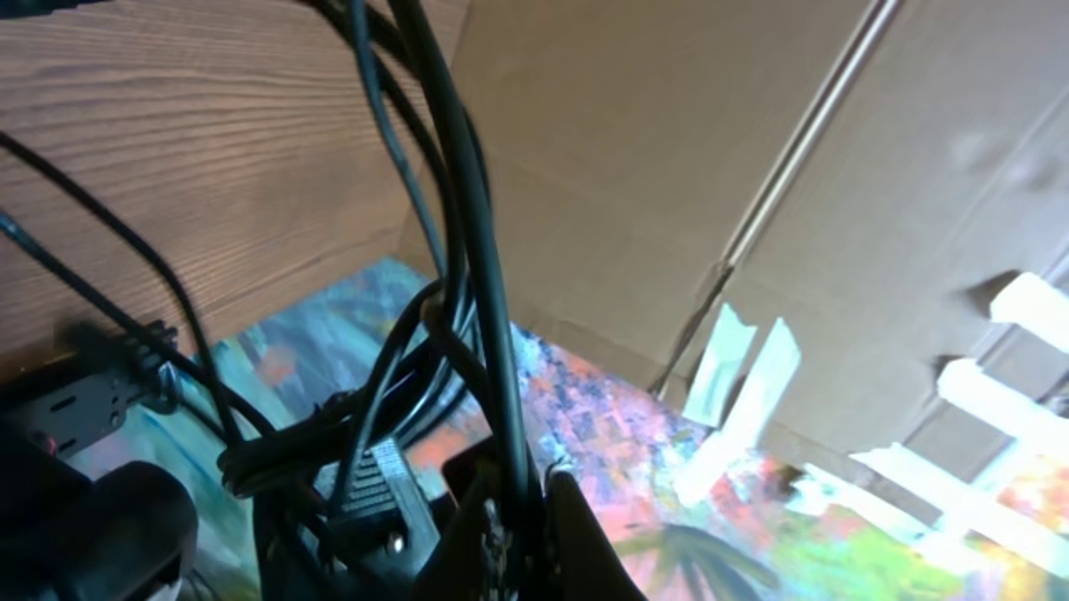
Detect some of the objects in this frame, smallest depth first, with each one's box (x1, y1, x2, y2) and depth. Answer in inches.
white tape strip: [990, 272, 1069, 354], 23.7 in
white tape strip: [937, 359, 1069, 456], 25.8 in
white tape strip: [932, 441, 1037, 539], 26.6 in
brown cardboard box: [454, 0, 1069, 481], 26.8 in
white tape strip: [852, 444, 1069, 578], 27.5 in
white tape strip: [675, 319, 800, 508], 28.4 in
white tape strip: [681, 304, 757, 427], 28.7 in
white tape strip: [788, 464, 989, 576], 30.1 in

